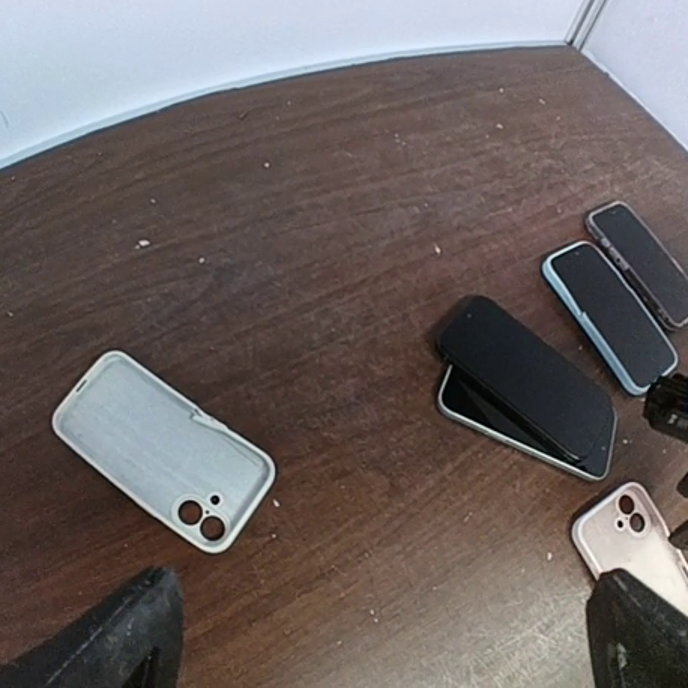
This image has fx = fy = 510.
The gripper needs to line up with the white case at (122, 418); what side-to-side move does that take? Answer: left by 17.9cm
I need to know whether the bare dark phone at (550, 395) is less than 80cm from the hand's fingertips. (yes/no) Answer: yes
How close are the fingertips to the pink phone case at (610, 541), distance-wise? Answer: 31.5cm
Depth estimate for the white case at (122, 418), please. Answer: 31.1cm
